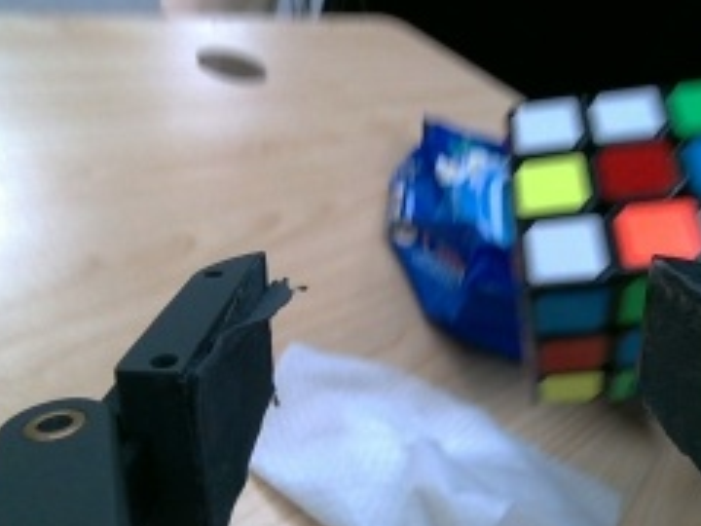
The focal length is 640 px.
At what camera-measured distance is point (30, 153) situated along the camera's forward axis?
12.34 inches

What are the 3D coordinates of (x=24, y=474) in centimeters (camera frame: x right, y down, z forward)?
(-3.1, 2.0, 6.1)

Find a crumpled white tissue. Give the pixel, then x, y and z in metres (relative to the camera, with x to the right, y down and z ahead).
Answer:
[433, 480], at (0.029, 0.076, 0.216)

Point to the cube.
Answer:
(638, 203)

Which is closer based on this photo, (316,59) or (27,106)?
(27,106)

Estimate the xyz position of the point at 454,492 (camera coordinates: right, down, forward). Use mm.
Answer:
(36, 80, 216)

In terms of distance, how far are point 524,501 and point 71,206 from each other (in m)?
0.23

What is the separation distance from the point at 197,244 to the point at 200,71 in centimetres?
19.0

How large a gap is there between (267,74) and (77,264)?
0.808 feet

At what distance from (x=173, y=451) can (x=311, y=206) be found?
0.903 ft

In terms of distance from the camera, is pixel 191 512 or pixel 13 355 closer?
pixel 191 512

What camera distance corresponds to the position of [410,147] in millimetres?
432

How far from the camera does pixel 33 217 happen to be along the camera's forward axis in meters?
0.28

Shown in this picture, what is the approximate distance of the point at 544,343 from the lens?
0.17 metres

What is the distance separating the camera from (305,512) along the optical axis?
0.657ft

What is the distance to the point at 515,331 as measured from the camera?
26.6 cm

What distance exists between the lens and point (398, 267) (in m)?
0.32

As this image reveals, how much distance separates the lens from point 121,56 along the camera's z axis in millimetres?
422

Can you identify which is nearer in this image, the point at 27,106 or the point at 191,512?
the point at 191,512
